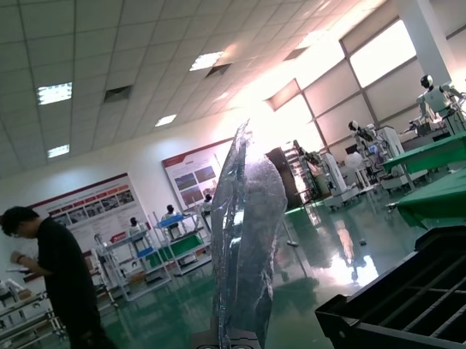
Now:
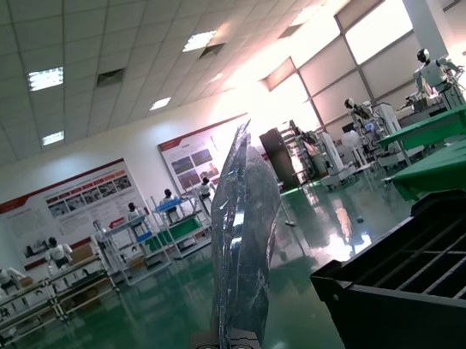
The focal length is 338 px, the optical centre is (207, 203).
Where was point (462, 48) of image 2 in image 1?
[464, 75]
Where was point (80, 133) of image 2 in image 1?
[85, 147]
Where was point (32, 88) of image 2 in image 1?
[41, 102]
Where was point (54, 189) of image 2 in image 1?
[57, 201]
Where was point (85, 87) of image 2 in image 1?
[92, 102]
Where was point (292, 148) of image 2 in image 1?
[295, 168]
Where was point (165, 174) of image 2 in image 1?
[168, 190]
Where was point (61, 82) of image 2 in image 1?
[69, 97]
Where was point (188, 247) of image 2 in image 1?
[188, 264]
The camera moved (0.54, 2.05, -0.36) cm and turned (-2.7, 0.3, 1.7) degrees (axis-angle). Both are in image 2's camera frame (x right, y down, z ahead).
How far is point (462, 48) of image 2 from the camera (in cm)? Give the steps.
Same point in image 1: (464, 75)
Lens distortion: small
With the camera's turn undone = (464, 75) rotated by (2.7, -0.3, -1.7) degrees = (462, 49)
Shift in y = 49 − 48 = 1 px, too small to triangulate
Depth by eye ≈ 615.7 cm
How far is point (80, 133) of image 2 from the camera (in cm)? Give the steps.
Same point in image 1: (85, 147)
Lens distortion: small
With the camera's turn undone = (85, 147) rotated by (2.7, -0.3, -1.7) degrees = (80, 134)
Shift in y = 134 − 133 = 1 px, too small to triangulate
Depth by eye ≈ 779.8 cm
